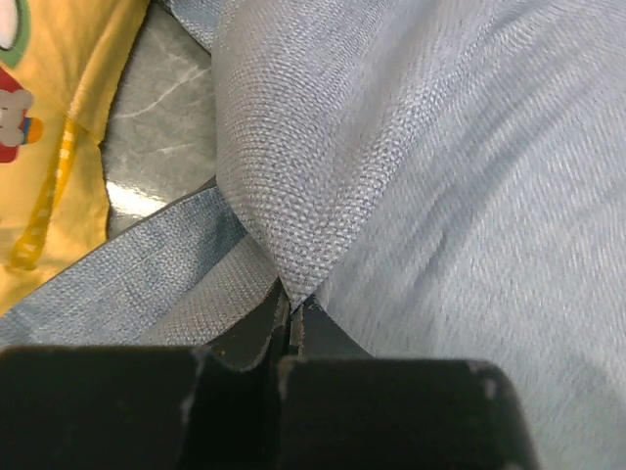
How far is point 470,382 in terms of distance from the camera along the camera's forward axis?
0.032m

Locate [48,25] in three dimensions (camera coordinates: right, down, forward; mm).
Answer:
(-126, -101, 181)

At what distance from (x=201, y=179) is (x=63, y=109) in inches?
3.76

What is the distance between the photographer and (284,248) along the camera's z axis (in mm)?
122

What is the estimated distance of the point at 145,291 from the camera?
20.8 centimetres

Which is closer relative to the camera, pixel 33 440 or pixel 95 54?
pixel 33 440

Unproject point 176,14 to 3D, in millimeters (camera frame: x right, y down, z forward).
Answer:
(-92, -152, 258)

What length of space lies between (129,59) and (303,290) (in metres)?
0.228

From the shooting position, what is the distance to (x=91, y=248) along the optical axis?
8.93 inches

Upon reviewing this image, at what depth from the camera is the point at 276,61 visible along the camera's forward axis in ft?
0.494

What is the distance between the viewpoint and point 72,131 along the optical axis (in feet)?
0.675

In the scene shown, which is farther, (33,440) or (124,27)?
(124,27)

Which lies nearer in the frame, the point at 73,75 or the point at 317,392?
the point at 317,392

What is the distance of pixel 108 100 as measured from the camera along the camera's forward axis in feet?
0.761

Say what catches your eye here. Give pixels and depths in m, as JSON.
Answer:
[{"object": "pillowcase", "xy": [293, 196], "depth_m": 0.127}]

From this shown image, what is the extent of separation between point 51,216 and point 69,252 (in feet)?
0.076

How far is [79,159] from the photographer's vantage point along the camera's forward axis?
21.2 centimetres

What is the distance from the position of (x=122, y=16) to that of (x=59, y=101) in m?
0.068
